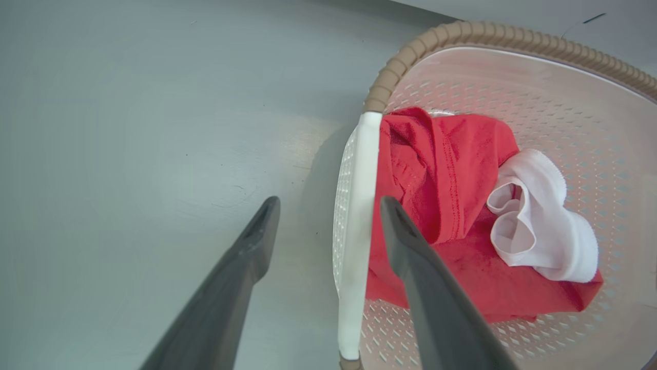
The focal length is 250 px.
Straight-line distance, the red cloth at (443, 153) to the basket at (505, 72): 2.6 inches.
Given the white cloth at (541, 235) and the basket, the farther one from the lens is the white cloth.
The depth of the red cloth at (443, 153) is 7.7 inches.
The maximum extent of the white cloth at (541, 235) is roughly 4.2 inches.
